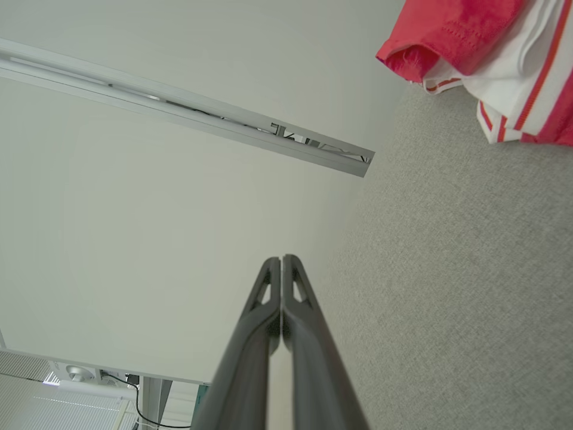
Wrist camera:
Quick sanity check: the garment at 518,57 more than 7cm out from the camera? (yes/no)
yes
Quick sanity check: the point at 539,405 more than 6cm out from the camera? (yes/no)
yes
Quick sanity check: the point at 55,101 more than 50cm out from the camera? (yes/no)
yes
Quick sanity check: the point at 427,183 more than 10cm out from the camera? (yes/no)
yes
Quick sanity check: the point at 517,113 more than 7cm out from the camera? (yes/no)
yes
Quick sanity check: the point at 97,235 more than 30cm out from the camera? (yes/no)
yes
